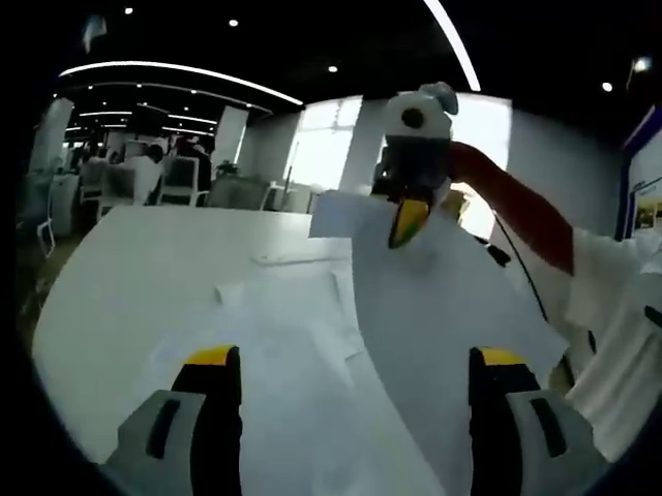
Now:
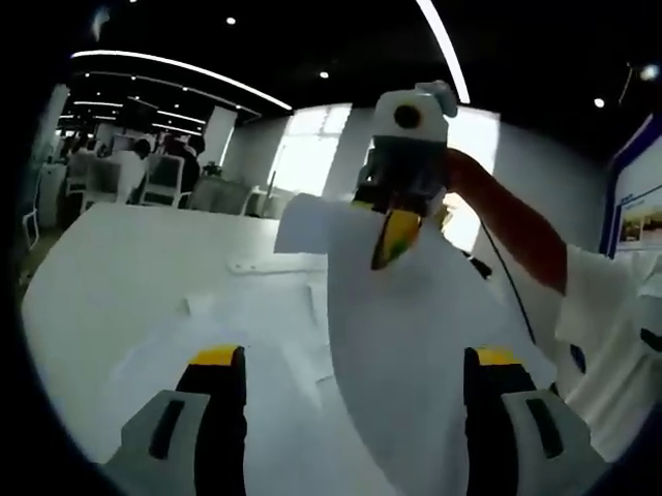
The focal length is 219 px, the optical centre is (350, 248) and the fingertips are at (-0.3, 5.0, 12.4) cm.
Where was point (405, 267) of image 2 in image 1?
[418, 248]
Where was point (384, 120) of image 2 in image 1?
[393, 121]
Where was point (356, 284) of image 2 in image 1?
[377, 264]
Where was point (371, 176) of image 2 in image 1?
[386, 171]
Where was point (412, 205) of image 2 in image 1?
[422, 194]
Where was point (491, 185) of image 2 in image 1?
[501, 172]
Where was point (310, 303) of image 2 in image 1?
[336, 288]
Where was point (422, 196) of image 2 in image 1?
[429, 187]
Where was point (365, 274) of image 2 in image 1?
[384, 253]
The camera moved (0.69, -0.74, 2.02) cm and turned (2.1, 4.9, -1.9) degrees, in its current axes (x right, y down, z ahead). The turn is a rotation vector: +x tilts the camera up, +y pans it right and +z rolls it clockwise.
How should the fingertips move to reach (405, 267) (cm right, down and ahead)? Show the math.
Same point in image 1: (418, 248)
Lens distortion: small
Without the rotation = (418, 248) rotated by (-2.1, -4.9, 1.9) degrees = (398, 258)
Parallax in y = 258 − 267 = -9 px, too small to triangulate
Depth by eye ≈ 16.3 cm
Right of the camera = (x − centre x) × depth / focal length = (405 − 350) × 16.3 / 219 = 4.1 cm
Down from the camera = (y − centre y) × depth / focal length = (267 − 248) × 16.3 / 219 = 1.4 cm
From the fingertips = (right, down, depth) − fingertips = (4.1, 1.4, 16.3) − (-0.3, 5.0, 12.4) = (4.4, -3.6, 3.9) cm
Would the fingertips close on that exact spot? no
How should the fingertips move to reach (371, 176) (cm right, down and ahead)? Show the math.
Same point in image 1: (386, 171)
Lens distortion: small
Without the rotation = (386, 171) rotated by (-2.1, -4.9, 1.9) degrees = (369, 182)
Parallax in y = 182 − 176 = 6 px, too small to triangulate
Depth by eye ≈ 20.0 cm
Right of the camera ≈ 2.0 cm
Down from the camera ≈ -6.9 cm
From the fingertips = (right, down, depth) − fingertips = (2.0, -6.9, 20.0) − (-0.3, 5.0, 12.4) = (2.3, -11.9, 7.6) cm
Would the fingertips close on that exact spot? no
